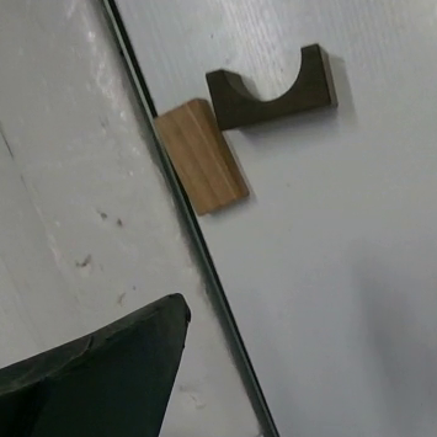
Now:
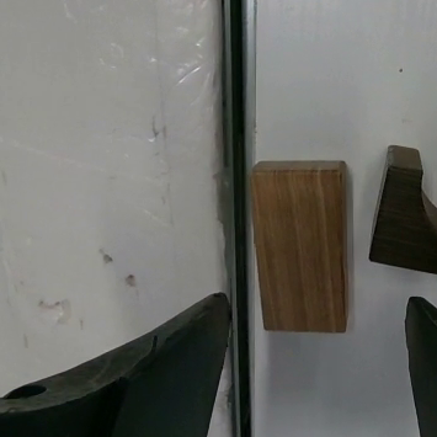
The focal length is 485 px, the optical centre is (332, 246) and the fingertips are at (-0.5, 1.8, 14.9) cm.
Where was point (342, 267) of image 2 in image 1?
[222, 154]
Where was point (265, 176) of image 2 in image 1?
[160, 119]
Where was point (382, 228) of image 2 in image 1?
[218, 109]
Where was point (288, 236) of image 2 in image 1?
[186, 149]
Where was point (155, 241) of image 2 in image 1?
[125, 192]
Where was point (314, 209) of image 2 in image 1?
[193, 126]
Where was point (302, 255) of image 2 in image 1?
[198, 157]
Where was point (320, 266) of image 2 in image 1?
[210, 159]
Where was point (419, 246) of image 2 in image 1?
[240, 111]
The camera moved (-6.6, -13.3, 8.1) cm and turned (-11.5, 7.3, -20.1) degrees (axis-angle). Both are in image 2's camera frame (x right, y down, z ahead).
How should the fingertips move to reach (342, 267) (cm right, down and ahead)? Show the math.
Match in image 1: (222, 154)
Lens distortion: small
Without the rotation = (222, 154) rotated by (11.5, -7.3, 20.1) degrees = (207, -4)
Shift in y = -4 − 267 = -271 px
Pixels from centre = -4 − 246 = -250 px
Depth = (focal length × move down − pixels from centre × move ahead) / shift = (485 × (-13.3) − (-250) × 8.1) / (-271) = (-6450.5 − (-2025)) / (-271) = -4425.5 / (-271) = 16.3 cm
Right of the camera = (x − centre x) × depth / focal length = (342 − 332) × 16.3 / 485 = 0.3 cm
Down from the camera = (y − centre y) × depth / focal length = (267 − 246) × 16.3 / 485 = 0.7 cm
Offset = (right, down, depth) − fingertips = (0.3, 0.7, 16.3) − (-0.5, 1.8, 14.9) = (0.8, -1.1, 1.4) cm
Between the fingers? no
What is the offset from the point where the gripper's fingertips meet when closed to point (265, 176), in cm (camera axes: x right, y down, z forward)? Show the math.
Match in image 1: (160, 119)
Lens distortion: small
Without the rotation = (160, 119) rotated by (11.5, -7.3, 20.1) degrees = (150, -74)
Shift in y = -74 − 176 = -250 px
Pixels from centre = -74 − 246 = -320 px
Depth = (focal length × move down − pixels from centre × move ahead) / shift = (485 × (-13.3) − (-320) × 8.1) / (-250) = (-6450.5 − (-2592)) / (-250) = -3858.5 / (-250) = 15.4 cm
Right of the camera = (x − centre x) × depth / focal length = (265 − 332) × 15.4 / 485 = -2.1 cm
Down from the camera = (y − centre y) × depth / focal length = (176 − 246) × 15.4 / 485 = -2.2 cm
Offset = (right, down, depth) − fingertips = (-2.1, -2.2, 15.4) − (-0.5, 1.8, 14.9) = (-1.6, -4.0, 0.5) cm
Between the fingers? no
